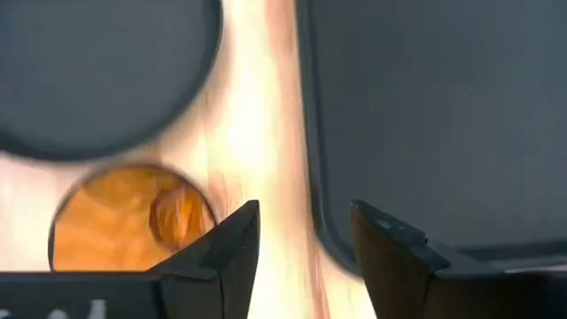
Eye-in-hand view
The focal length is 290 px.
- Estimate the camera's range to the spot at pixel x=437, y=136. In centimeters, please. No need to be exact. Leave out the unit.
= 28
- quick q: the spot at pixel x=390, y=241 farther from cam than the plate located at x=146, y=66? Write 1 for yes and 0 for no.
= 0
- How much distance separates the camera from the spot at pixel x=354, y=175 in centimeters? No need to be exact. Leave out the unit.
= 27
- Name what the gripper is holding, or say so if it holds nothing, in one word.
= Nothing
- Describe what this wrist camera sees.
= A black gripper with two open fingers is above a pale, wood-like surface. A dark rectangular tray is on the right, and a dark rounded dish is at the upper left. Below that dish is a round, dark-rimmed item with an orange interior, and the picture is rather blurry.
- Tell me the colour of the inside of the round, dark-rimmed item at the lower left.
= It is orange.
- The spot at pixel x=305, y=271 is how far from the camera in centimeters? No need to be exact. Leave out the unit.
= 28
